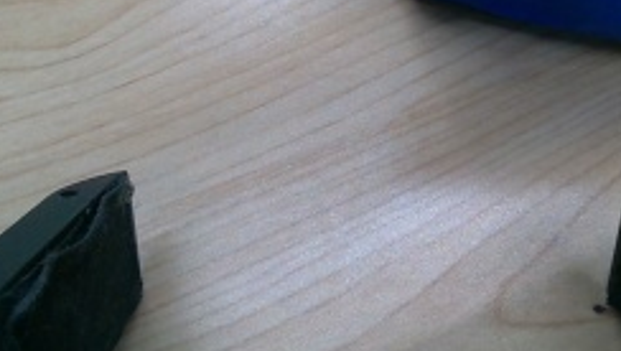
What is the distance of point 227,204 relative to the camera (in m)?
0.109

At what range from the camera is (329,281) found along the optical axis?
0.101 meters

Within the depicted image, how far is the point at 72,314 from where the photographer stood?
0.228 ft

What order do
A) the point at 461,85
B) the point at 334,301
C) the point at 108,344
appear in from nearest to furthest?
the point at 108,344
the point at 334,301
the point at 461,85

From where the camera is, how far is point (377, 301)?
0.326ft

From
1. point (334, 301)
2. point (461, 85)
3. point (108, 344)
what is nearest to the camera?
point (108, 344)

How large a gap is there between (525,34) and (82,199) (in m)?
0.101

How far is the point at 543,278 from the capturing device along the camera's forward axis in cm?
10.1

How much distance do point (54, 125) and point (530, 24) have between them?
4.15 inches

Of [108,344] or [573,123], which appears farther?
[573,123]

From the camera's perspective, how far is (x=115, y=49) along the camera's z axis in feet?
0.417

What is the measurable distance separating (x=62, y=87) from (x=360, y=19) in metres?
0.069

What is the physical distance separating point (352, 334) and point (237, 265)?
0.025 meters

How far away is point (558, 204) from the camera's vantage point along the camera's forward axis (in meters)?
0.107

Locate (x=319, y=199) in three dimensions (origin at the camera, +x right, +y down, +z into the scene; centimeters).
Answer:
(0.2, 0.5, 10.9)

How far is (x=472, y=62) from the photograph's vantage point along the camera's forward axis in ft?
0.405

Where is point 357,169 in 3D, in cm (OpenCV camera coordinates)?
(1.0, -0.1, 11.2)

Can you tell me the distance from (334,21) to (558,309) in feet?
0.256

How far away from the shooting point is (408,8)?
0.131m

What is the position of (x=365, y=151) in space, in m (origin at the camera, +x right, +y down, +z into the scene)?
(0.011, -0.005, 0.114)

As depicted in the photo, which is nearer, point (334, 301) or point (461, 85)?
point (334, 301)

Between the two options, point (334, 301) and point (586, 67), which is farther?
point (586, 67)
